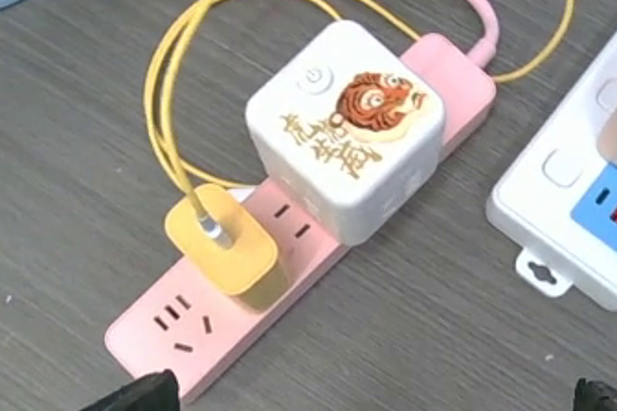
Out of the white power strip @ x=533, y=204 and the white square adapter @ x=344, y=125, which is closer to where the gripper's fingertips are?
A. the white square adapter B. the white power strip
Answer: A
Is the gripper located left or right of the pink power strip @ x=186, y=329 in the camera view?
A. right B. left
Answer: A
is the white square adapter @ x=344, y=125 down or up from the pink power strip @ x=186, y=329 in the photo? choose one
A. up B. down
Answer: A
